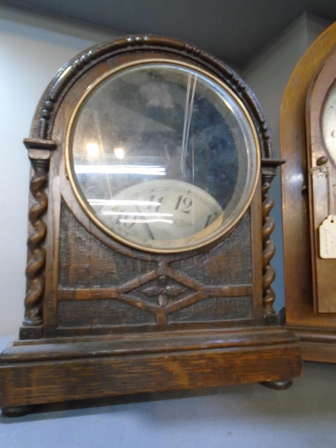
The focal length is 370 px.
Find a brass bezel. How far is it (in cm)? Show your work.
Pixel: (85, 201)
Edge pixels: (105, 72), (210, 243)
Size in the image = √((210 - 105)² + (243 - 72)²) = 201 px
Real size ≈ 17.7 cm
Distance from the camera = focal length · real size / size in the image = 370 · 17.7 / 201 = 32.6 cm
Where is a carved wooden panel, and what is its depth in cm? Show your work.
Pixel: (149, 283)
Edge pixels: (58, 282), (251, 283)
Size in the image = √((251 - 58)² + (283 - 282)²) = 193 px
Real size ≈ 16.8 cm
Distance from the camera = focal length · real size / size in the image = 370 · 16.8 / 193 = 32.2 cm
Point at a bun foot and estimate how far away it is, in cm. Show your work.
Pixel: (277, 384)
Edge pixels: (261, 384), (292, 383)
Size in the image = √((292 - 261)² + (384 - 383)²) = 31 px
Real size ≈ 2.7 cm
Distance from the camera = focal length · real size / size in the image = 370 · 2.7 / 31 = 32.2 cm
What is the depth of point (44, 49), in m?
0.469
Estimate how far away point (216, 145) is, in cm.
36.0
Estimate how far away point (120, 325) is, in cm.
31.2
